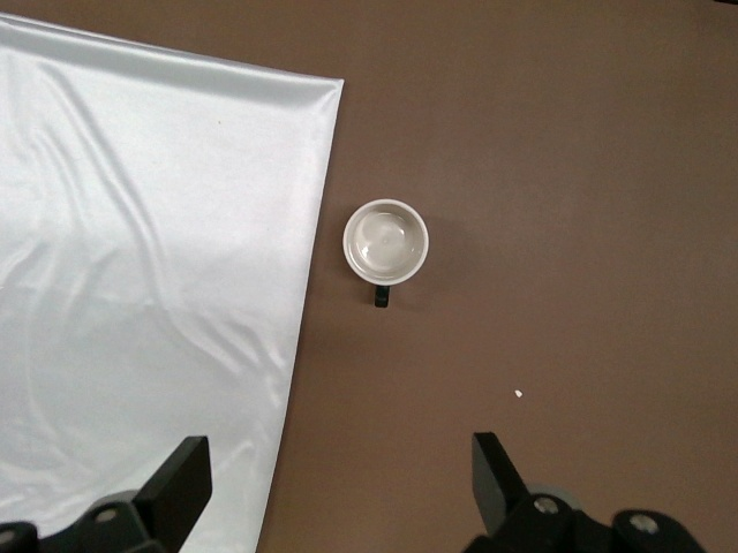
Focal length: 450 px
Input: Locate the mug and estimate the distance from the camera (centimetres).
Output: (385, 241), 58 cm
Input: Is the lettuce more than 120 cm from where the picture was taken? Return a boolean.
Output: No lettuce in view, so I can't say.
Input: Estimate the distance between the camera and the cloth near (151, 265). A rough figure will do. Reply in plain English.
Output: The distance from the camera to the cloth near (151, 265) is 59 cm.
